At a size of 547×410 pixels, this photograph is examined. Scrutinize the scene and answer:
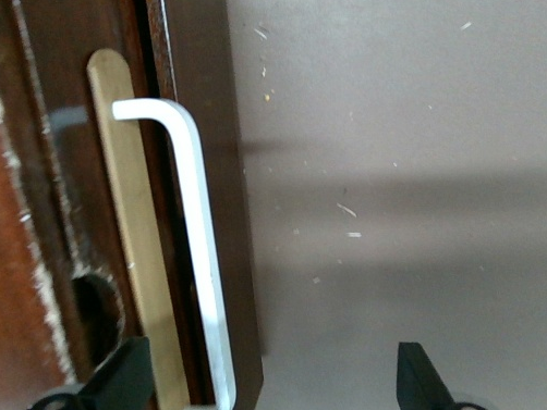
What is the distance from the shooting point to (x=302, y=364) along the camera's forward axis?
37.5 cm

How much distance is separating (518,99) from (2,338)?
1.056 feet

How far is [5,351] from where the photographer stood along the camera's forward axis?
15.4 centimetres

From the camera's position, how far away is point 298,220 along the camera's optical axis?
340mm

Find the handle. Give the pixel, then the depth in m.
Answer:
[199,233], 0.182 m

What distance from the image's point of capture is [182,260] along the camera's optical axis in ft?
0.740

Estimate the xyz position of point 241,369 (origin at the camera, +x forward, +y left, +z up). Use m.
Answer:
(0.304, 0.023, -0.120)

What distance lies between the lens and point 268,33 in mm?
306

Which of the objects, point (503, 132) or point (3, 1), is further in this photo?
point (503, 132)

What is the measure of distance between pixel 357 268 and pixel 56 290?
0.800 feet

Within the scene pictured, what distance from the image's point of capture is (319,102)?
0.312 metres

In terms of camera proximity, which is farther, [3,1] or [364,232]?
[364,232]

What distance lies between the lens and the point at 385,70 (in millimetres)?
298

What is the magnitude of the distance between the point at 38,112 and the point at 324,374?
322 millimetres

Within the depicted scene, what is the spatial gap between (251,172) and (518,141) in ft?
0.639

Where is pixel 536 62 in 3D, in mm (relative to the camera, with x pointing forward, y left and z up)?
(279, -175, 95)

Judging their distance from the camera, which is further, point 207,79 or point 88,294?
point 207,79

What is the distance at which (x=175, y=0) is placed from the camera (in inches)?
8.54
